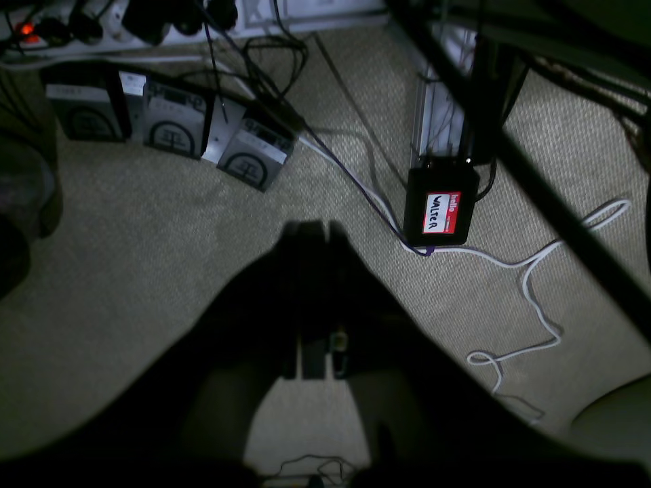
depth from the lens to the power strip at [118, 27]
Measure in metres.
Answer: 0.428 m
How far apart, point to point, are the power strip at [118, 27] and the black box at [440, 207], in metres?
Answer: 0.505 m
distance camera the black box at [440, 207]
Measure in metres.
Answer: 0.601 m
